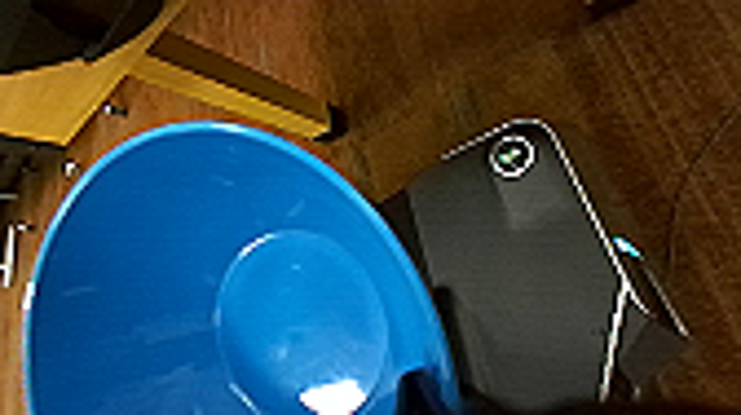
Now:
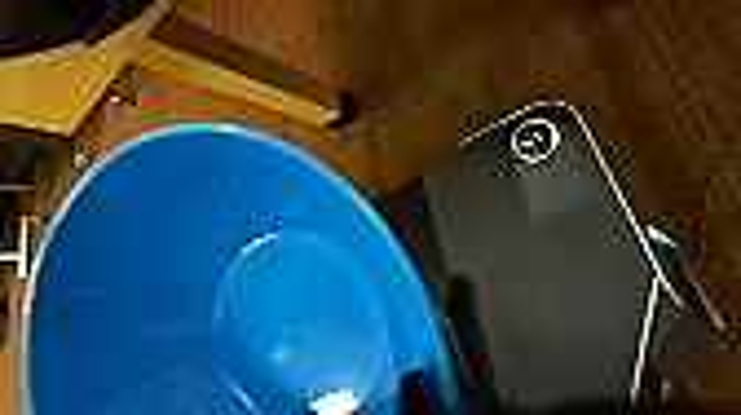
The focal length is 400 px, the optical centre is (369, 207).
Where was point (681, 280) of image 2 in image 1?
[646, 289]
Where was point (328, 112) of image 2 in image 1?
[319, 125]
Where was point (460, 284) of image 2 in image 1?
[442, 292]
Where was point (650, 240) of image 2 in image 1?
[619, 253]
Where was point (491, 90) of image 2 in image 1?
[474, 107]
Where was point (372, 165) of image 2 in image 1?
[362, 178]
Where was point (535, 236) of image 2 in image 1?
[512, 247]
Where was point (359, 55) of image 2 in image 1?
[349, 71]
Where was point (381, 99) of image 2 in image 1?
[370, 114]
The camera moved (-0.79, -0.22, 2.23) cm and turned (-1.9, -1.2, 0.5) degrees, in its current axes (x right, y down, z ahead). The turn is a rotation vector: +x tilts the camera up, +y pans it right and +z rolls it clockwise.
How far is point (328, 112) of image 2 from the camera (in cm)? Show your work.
In image 1: (319, 125)
Lens distortion: small
Without the rotation = (319, 125) rotated by (1.9, 1.2, -0.5) degrees = (326, 112)
Disparity in x = 326 - 328 = -2 px, too small to triangulate
Estimated depth ≈ 100.6 cm
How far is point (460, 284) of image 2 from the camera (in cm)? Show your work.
In image 1: (442, 292)
Lens distortion: small
Without the rotation = (442, 292) rotated by (1.9, 1.2, -0.5) degrees = (451, 278)
Disparity in x = 451 - 460 = -9 px, too small to triangulate
Estimated depth ≈ 53.6 cm
